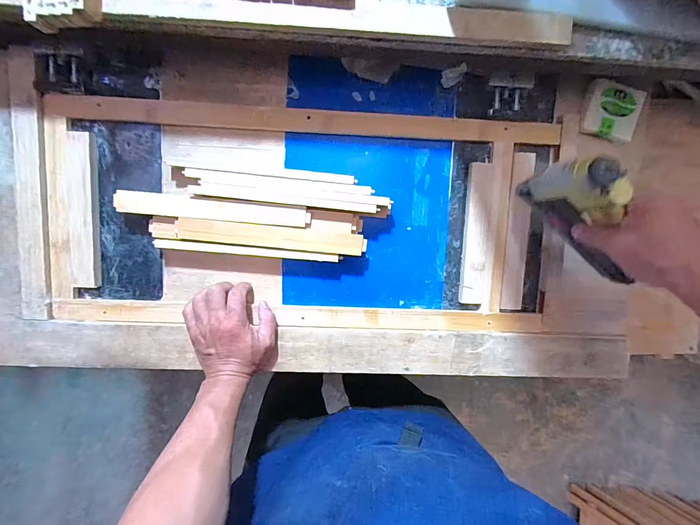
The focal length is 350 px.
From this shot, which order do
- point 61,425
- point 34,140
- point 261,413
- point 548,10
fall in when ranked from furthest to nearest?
point 61,425 → point 261,413 → point 34,140 → point 548,10

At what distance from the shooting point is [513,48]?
0.394 meters

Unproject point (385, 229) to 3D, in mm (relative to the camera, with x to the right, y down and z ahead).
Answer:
(51, -47, 506)

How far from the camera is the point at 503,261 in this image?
0.507m

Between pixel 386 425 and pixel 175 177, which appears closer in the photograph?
pixel 386 425

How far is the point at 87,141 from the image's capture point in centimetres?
46.6

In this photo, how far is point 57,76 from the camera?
0.449m

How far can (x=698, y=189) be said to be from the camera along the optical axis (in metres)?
0.562

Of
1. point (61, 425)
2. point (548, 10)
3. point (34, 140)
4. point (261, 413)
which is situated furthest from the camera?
point (61, 425)

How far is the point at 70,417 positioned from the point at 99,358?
118.4 cm

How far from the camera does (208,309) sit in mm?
454

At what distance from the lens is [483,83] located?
1.540 ft

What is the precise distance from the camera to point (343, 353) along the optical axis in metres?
0.505

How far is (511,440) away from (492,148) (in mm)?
1306

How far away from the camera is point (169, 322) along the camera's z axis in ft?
1.640

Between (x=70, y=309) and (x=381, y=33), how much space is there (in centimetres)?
53.8

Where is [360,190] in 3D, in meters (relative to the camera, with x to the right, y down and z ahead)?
(0.014, -0.097, 0.469)

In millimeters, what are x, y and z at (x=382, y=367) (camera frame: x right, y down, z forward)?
(48, 154, 510)

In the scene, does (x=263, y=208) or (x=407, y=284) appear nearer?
(x=263, y=208)

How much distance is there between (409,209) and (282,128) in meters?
0.211

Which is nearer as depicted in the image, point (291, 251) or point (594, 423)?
point (291, 251)

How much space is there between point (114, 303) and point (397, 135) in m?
0.461

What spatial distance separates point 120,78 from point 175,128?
0.091 m
